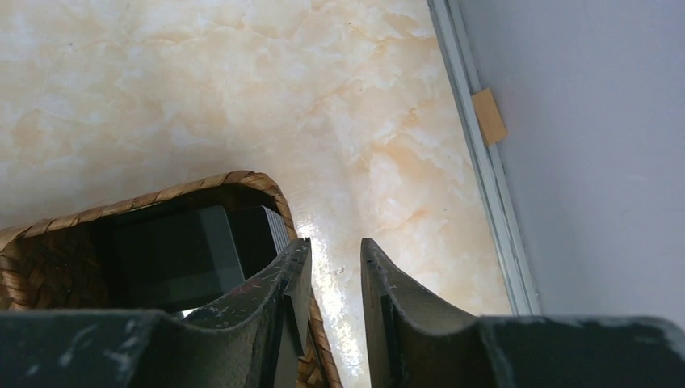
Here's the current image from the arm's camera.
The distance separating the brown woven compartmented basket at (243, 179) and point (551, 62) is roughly 238 millimeters.
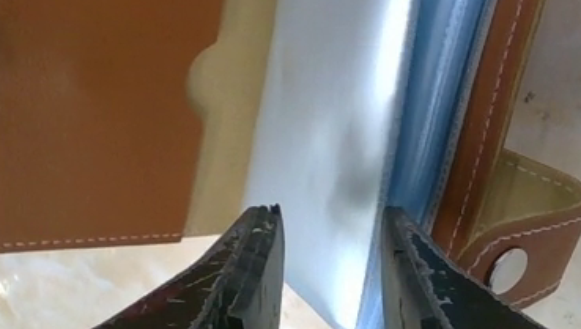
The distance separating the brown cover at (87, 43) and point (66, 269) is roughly 139 millimeters.
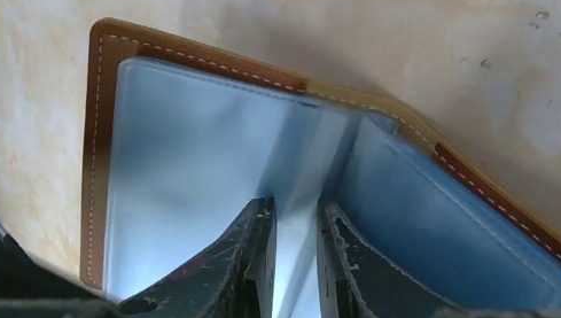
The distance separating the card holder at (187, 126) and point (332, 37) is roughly 47 millimeters.
